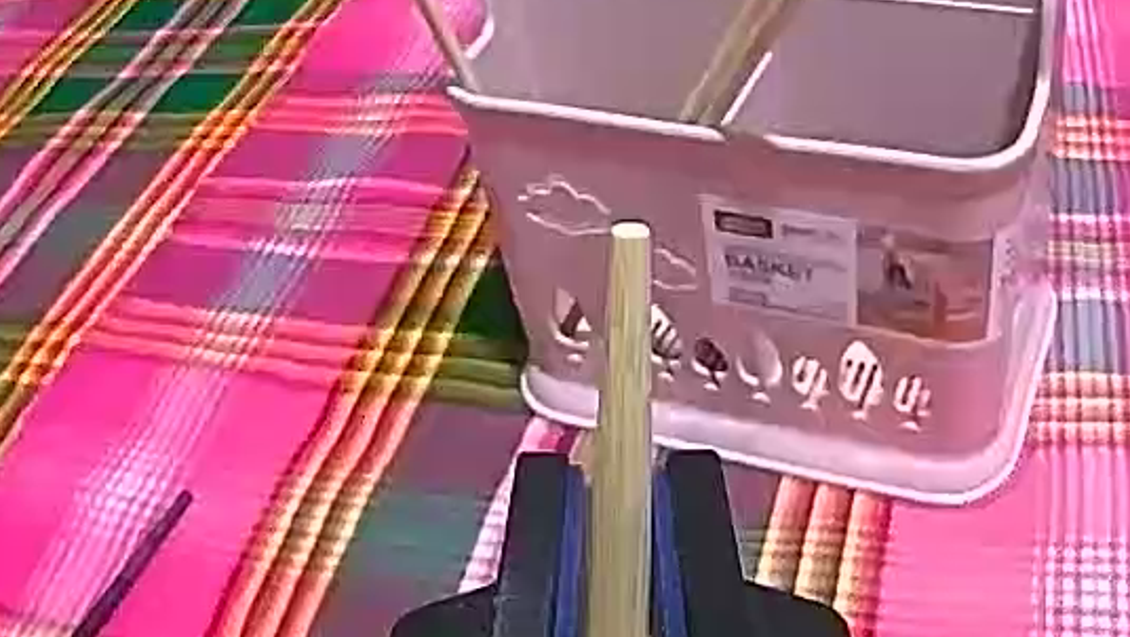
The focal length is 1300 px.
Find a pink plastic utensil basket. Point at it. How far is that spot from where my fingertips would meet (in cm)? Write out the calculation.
Where the fingertips would meet: pixel (612, 527), depth ≈ 12.9 cm
Pink plastic utensil basket: pixel (850, 233), depth ≈ 29.3 cm
Ahead = object depth − fingertip depth = 29.3 − 12.9 = 16.4 cm
Right of the fingertips ≈ 5.6 cm
Down from the fingertips ≈ -2.2 cm
Distance = √(ahead² + right² + down²) = √(16.4² + 5.6² + (-2.2)²) = 17.5 cm
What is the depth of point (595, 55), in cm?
35.0
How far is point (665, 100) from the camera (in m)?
0.347
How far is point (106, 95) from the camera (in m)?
0.581
